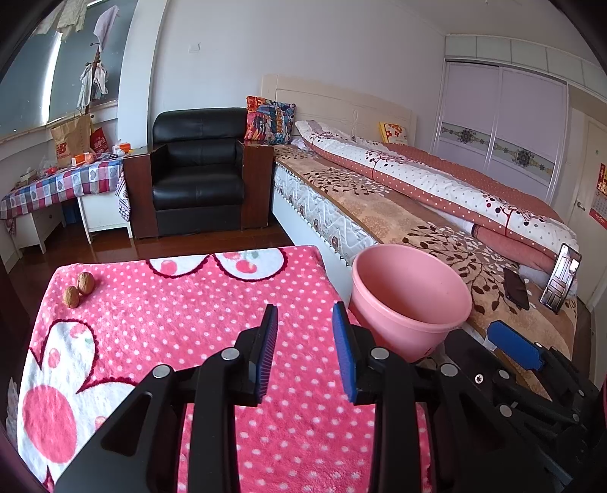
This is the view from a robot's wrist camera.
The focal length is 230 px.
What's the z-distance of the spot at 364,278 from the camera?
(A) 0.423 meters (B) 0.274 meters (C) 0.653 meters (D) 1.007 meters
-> (A)
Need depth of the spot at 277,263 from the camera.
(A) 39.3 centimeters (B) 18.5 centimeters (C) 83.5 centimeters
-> (A)
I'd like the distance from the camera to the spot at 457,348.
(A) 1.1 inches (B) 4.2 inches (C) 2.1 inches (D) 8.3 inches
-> (B)
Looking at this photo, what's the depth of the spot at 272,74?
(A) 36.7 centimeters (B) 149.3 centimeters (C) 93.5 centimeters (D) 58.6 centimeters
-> (B)
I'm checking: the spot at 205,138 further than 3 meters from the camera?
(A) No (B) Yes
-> (A)
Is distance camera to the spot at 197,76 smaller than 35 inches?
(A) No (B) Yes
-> (A)
